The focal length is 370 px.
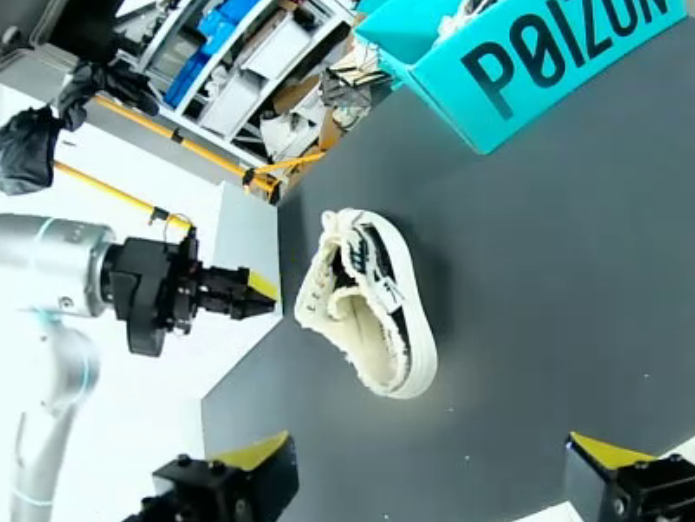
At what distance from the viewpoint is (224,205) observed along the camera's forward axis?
665 mm

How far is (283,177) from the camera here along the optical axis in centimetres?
257.2

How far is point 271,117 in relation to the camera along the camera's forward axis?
265.5 cm

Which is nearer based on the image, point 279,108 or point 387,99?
point 387,99

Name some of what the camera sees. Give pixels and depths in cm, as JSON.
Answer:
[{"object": "shoe", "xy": [361, 299], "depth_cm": 38.4}, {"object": "shoebox", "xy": [553, 47], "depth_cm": 30.8}]

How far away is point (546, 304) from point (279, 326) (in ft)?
1.428

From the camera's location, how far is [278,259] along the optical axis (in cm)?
69.3

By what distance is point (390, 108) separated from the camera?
0.626 metres

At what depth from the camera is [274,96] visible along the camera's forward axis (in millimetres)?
2654

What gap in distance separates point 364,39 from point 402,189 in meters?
0.265

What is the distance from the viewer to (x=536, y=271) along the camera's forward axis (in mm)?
310

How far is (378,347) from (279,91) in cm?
274.7

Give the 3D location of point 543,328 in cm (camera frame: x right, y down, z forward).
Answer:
(17.1, 5.7, 28.3)

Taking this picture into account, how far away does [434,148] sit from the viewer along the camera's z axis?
0.492 metres

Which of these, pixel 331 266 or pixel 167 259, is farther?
pixel 331 266

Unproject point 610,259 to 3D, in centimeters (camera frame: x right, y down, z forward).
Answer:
(22.6, -0.9, 25.8)

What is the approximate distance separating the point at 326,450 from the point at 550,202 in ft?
1.302

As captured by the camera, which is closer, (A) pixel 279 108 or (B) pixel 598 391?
(B) pixel 598 391
